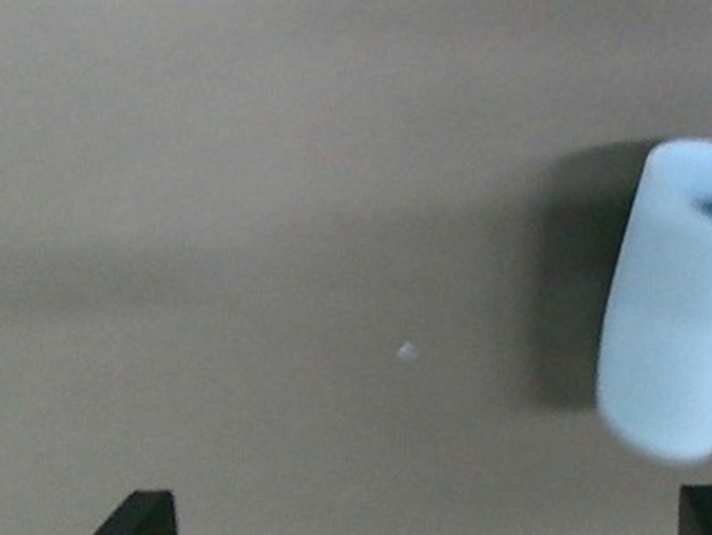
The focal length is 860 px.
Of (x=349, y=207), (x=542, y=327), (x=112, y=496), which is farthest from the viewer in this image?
(x=112, y=496)

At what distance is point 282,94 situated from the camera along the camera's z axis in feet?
1.014

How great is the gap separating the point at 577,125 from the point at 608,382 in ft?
0.347

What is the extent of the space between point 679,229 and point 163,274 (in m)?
0.192

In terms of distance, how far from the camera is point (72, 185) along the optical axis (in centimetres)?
32.4

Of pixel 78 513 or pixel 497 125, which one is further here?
pixel 78 513

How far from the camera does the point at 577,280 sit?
0.345m

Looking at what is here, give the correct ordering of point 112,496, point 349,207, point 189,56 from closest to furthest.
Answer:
point 189,56, point 349,207, point 112,496

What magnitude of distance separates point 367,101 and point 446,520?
200 millimetres

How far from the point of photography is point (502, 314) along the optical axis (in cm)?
35.1

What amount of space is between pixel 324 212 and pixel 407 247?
0.035m

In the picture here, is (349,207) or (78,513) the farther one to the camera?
(78,513)

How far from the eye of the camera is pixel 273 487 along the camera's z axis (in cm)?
38.7

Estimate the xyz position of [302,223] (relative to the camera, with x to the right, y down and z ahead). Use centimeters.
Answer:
(-1.9, -1.7, 33.2)

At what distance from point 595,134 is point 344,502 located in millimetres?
197

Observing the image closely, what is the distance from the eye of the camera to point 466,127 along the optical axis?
0.315 metres

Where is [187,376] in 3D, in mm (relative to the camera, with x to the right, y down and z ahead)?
(-66, 43, 361)

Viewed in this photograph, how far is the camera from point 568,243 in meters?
0.337

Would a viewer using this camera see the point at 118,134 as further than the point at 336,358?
No

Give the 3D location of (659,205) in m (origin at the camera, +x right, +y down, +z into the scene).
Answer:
(0.106, -0.022, 0.289)

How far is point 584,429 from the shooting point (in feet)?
1.239

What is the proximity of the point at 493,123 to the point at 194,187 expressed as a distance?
0.112 metres

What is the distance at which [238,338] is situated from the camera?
13.92 inches
